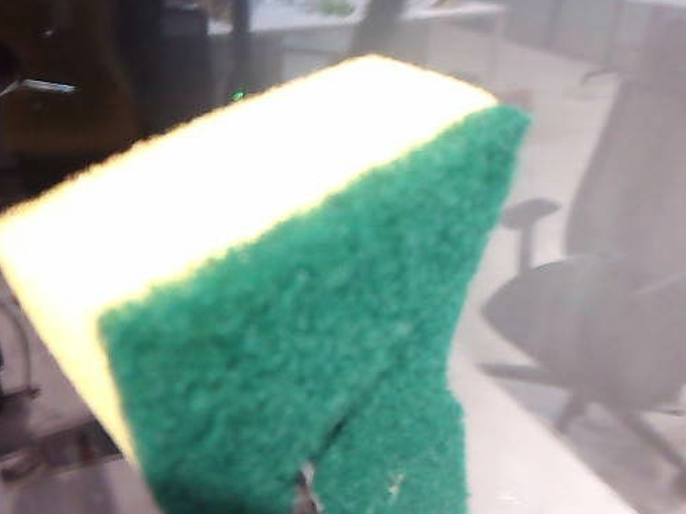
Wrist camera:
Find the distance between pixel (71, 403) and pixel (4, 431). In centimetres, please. 9.1 cm
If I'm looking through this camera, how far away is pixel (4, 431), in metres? 0.875 m
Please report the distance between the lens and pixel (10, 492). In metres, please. 0.823 m
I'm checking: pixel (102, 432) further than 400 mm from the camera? yep
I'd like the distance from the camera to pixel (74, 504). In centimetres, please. 81.0 cm
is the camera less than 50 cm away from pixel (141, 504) nope
